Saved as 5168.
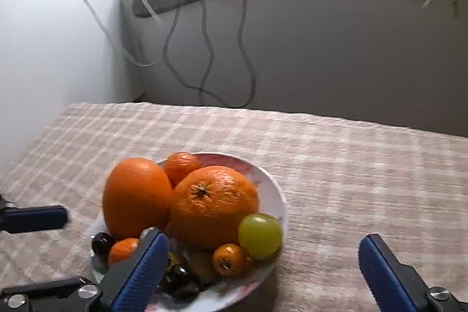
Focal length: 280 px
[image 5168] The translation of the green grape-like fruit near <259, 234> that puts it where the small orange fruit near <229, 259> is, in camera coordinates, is 2.1 cm to the left, 1.8 cm down and 0.2 cm back.
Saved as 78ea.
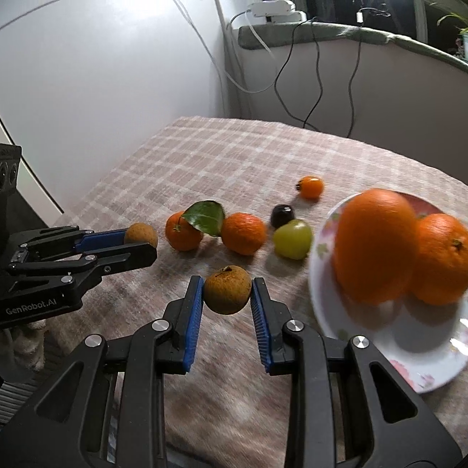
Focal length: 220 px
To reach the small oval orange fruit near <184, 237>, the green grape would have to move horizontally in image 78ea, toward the left.
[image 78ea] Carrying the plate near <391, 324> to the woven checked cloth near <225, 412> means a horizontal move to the left in the frame.
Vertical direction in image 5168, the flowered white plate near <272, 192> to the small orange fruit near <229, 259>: down.
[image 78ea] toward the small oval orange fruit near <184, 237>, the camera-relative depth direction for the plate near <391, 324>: farther
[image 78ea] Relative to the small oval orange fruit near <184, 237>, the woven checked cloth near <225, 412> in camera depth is closer.
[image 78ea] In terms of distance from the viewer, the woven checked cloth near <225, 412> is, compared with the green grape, closer.
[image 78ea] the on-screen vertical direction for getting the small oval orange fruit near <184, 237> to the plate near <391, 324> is down
